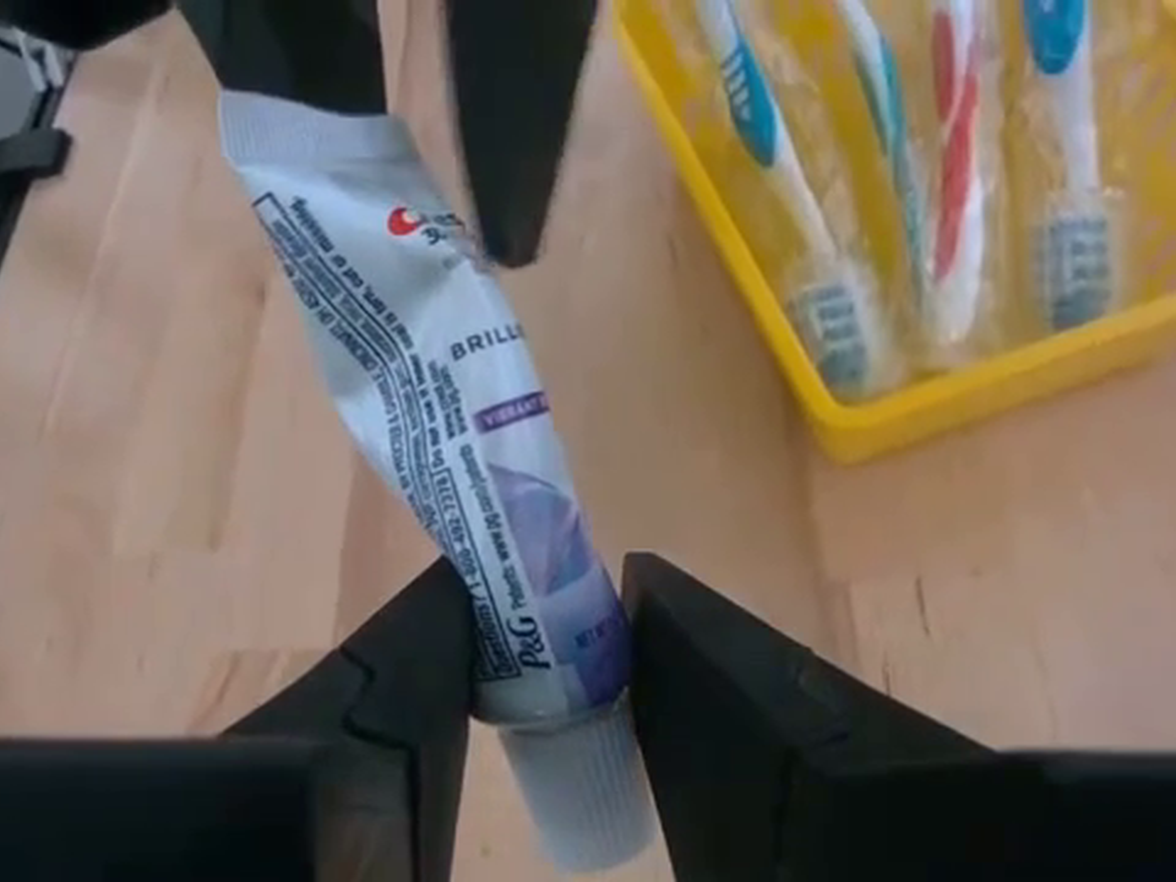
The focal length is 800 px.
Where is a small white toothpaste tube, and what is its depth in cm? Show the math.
Location: (410, 322)
Edges: (396, 489), (550, 419)
Span in pixels = sqrt((550 - 396)^2 + (489 - 419)^2) = 169 px
True span: about 2.0 cm
Distance = focal length * true span / span in pixels = 800 * 2.0 / 169 = 9.5 cm
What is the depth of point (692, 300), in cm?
25.0
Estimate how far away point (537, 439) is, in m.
0.093
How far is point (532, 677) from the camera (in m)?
0.092
